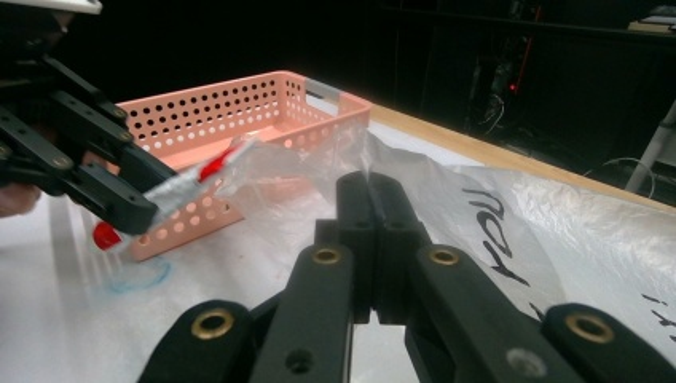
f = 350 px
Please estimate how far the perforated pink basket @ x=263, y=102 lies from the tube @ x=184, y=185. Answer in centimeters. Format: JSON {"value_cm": 39.1}
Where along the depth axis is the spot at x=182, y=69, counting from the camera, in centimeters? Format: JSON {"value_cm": 92.1}
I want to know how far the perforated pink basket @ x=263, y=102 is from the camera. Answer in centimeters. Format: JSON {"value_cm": 53.2}
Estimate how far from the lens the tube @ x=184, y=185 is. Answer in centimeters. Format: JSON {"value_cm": 16.7}
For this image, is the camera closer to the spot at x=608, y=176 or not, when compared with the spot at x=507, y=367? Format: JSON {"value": false}
